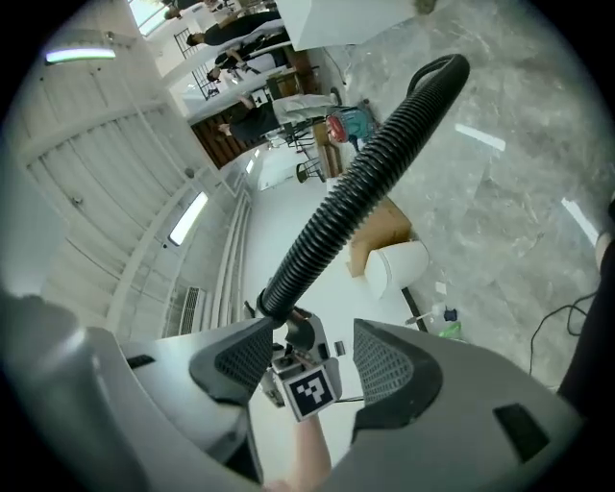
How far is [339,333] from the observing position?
1.600 m

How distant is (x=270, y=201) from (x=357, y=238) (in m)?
3.239

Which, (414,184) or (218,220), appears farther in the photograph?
(218,220)

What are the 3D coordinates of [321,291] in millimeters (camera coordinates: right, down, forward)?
(165, 620, 1993)

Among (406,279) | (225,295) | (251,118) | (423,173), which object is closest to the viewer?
(423,173)

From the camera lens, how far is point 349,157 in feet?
7.015

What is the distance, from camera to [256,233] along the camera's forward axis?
322.3 centimetres

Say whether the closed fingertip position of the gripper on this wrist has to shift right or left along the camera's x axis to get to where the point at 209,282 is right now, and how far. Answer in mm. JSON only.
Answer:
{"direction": "left", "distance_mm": 1679}

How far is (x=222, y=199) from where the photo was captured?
10.388 feet

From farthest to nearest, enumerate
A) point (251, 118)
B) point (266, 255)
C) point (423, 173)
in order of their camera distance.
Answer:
point (266, 255) → point (251, 118) → point (423, 173)

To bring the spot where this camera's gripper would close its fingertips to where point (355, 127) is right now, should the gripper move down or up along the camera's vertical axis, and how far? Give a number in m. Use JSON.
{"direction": "up", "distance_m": 1.194}

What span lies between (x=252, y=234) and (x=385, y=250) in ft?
9.483

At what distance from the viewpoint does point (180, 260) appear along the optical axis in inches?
65.48

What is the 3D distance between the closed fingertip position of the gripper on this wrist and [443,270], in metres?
1.384

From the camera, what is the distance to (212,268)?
2.327m

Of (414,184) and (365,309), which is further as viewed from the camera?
(365,309)

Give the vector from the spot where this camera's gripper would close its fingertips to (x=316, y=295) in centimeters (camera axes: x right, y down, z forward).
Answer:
(10.5, 62.0, 187.7)

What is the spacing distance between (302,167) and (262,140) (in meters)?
1.681

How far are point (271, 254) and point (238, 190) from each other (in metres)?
2.209

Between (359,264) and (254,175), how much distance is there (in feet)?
17.627

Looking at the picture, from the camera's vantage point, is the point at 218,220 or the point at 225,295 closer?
the point at 225,295

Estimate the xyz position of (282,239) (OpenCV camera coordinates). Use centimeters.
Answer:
(-54.8, -15.5, 285.5)

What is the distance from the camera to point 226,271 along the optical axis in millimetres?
2285

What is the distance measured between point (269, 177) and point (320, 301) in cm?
464.4

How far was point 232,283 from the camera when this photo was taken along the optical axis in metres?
2.394

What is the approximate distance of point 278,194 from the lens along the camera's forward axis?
3987mm

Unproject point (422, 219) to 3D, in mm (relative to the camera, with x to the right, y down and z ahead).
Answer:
(970, -242, 1062)
